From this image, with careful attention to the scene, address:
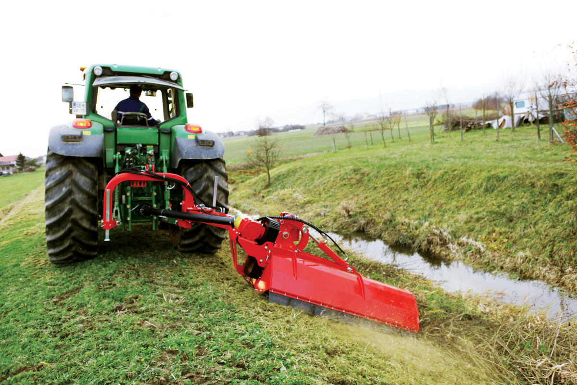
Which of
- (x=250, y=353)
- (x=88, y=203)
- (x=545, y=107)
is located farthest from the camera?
(x=545, y=107)

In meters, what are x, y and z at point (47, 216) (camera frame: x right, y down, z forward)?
(-2.77, 0.27, 4.30)

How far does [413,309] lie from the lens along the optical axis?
3.82m

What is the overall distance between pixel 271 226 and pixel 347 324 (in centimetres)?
122

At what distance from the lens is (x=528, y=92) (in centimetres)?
2084

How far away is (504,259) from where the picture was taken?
6504 mm

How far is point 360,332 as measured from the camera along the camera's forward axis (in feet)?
11.8

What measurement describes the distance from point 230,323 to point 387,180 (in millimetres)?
8378

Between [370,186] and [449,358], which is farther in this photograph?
[370,186]

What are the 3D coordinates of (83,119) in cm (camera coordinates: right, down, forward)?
(-258, -92, 470)

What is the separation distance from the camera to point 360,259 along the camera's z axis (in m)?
6.74

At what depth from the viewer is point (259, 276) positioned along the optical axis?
3986 millimetres

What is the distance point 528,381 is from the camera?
3258mm

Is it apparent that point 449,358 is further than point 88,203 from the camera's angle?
No

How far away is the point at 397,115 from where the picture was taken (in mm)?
26188

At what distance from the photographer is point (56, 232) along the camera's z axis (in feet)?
14.2

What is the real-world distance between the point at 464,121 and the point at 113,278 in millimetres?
24907

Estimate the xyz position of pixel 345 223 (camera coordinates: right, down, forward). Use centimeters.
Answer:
(143, 76, 927)

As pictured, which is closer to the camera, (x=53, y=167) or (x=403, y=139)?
(x=53, y=167)

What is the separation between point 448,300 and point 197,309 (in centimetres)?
330

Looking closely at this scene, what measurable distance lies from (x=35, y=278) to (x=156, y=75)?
307 centimetres

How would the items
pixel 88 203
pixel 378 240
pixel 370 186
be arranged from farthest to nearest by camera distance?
pixel 370 186
pixel 378 240
pixel 88 203

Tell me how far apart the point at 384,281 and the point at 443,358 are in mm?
2258
